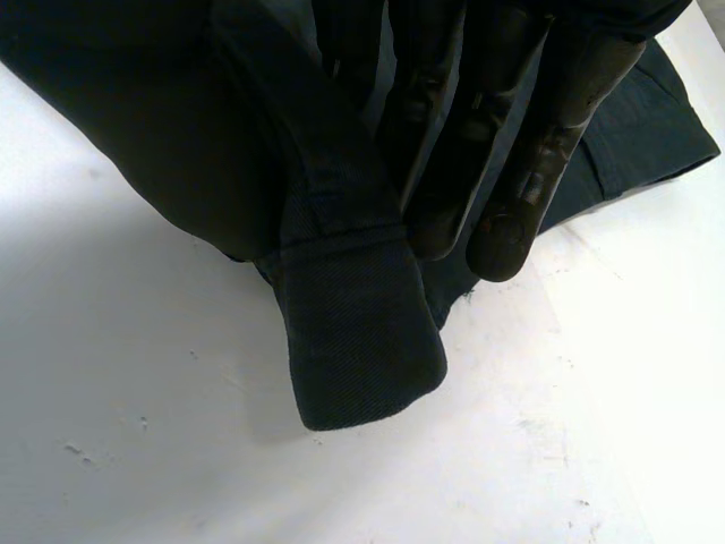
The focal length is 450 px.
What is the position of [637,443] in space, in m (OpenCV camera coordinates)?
(0.140, 0.088, 0.222)

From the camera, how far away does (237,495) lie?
0.13 metres

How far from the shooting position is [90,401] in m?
0.12

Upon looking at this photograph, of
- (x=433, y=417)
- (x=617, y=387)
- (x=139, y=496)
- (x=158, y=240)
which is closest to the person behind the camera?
(x=139, y=496)

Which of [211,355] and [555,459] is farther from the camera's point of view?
[555,459]

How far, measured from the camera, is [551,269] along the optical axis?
233 millimetres

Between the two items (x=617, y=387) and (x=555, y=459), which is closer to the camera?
(x=555, y=459)

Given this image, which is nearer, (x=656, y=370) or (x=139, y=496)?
(x=139, y=496)

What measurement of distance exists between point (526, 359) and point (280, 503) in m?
0.12

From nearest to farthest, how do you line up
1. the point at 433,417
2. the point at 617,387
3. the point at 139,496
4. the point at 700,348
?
the point at 139,496 < the point at 433,417 < the point at 617,387 < the point at 700,348

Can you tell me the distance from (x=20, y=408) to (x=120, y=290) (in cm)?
3.8

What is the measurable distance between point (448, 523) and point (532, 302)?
0.11 m

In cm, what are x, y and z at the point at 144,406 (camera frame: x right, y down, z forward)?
(-6.0, 3.9, 12.4)

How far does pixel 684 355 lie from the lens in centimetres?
27.0

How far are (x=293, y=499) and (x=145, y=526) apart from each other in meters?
0.04

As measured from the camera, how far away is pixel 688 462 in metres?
0.24

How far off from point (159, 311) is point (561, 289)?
0.629 feet

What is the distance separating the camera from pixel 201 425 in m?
0.13

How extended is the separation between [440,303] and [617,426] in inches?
4.69

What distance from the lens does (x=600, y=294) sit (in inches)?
9.73

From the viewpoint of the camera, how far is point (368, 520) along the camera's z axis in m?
0.14

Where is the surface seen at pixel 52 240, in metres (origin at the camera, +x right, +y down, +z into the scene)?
(-0.087, -0.008, 0.126)

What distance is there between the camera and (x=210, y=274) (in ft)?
0.47
